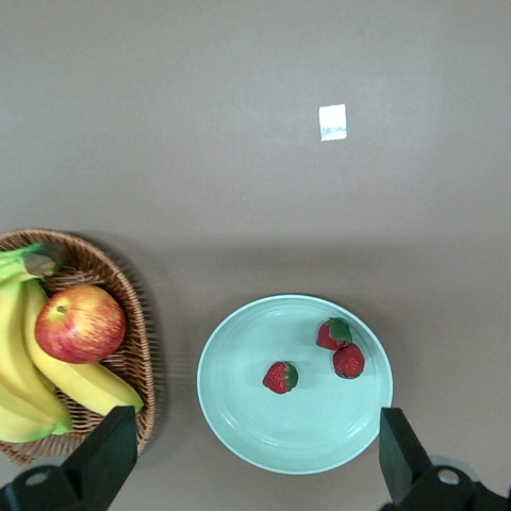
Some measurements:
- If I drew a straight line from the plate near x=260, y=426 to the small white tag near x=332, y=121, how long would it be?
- ~32.6 centimetres
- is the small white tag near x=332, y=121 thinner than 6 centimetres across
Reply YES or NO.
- YES
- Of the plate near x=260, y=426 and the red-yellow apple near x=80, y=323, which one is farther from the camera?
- The plate
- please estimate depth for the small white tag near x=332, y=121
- ~38.8 centimetres
